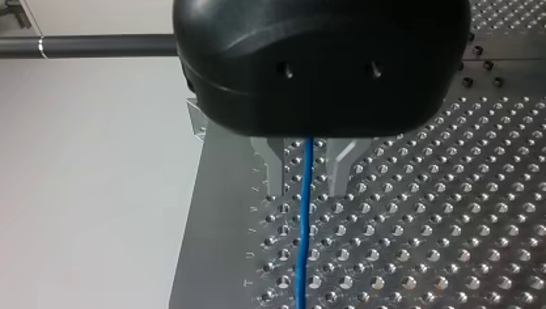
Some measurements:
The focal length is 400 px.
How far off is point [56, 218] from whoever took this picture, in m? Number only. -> 0.33
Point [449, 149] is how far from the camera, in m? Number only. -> 0.34
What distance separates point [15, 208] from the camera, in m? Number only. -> 0.34
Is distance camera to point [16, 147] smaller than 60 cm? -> Yes
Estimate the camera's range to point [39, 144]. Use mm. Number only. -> 402
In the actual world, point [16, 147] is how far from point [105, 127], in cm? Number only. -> 9
